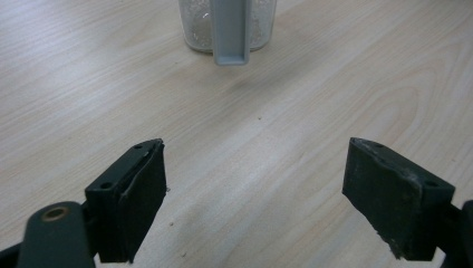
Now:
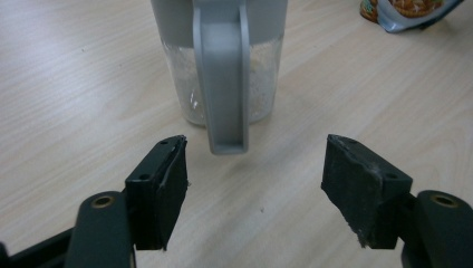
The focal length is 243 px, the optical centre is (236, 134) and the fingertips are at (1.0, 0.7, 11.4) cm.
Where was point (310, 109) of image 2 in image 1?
[306, 42]
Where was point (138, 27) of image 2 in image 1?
out of view
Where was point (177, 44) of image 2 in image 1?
out of view
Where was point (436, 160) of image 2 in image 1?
[417, 84]
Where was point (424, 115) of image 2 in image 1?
[410, 48]
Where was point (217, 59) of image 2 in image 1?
out of view
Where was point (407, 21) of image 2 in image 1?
out of view
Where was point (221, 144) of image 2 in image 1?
[225, 56]
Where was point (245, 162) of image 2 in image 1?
[244, 82]
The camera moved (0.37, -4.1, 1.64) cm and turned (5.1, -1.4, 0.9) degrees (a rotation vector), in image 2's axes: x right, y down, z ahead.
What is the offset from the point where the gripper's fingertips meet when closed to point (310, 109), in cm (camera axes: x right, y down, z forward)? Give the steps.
Same point in image 1: (306, 42)
Lens distortion: small
With the camera's turn undone = (306, 42) rotated by (-5.1, 1.4, -0.9) degrees = (309, 64)
Parallax in y = 64 − 109 = -45 px
Pixels from centre = 64 − 134 = -70 px
Depth = (focal length × move down − pixels from centre × move ahead) ÷ parallax = (243 × (-4.1) − (-70) × 1.64) ÷ (-45) = (-996.3 − (-114.8)) ÷ (-45) = -881.5 ÷ (-45) = 19.6 cm
Right of the camera = (x − centre x) × depth ÷ focal length = (310 − 236) × 19.6 ÷ 243 = 6.0 cm
Down from the camera = (y − centre y) × depth ÷ focal length = (109 − 134) × 19.6 ÷ 243 = -2.0 cm
Offset = (right, down, depth) − fingertips = (6.0, -2.0, 19.6) − (1.0, 0.7, 11.4) = (5.0, -2.7, 8.2) cm
Would closing now pinch that exact spot? no
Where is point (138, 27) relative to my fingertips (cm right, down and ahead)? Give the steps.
Same point in image 1: out of view, so can't triangulate
Depth ≈ 28.0 cm
Right of the camera = (x − centre x) × depth ÷ focal length = (138 − 236) × 28.0 ÷ 243 = -11.3 cm
Down from the camera = (y − centre y) × depth ÷ focal length = (27 − 134) × 28.0 ÷ 243 = -12.3 cm
Offset = (right, down, depth) − fingertips = (-11.3, -12.3, 28.0) − (1.0, 0.7, 11.4) = (-12.3, -13.0, 16.6) cm
Would closing now pinch that exact spot? no
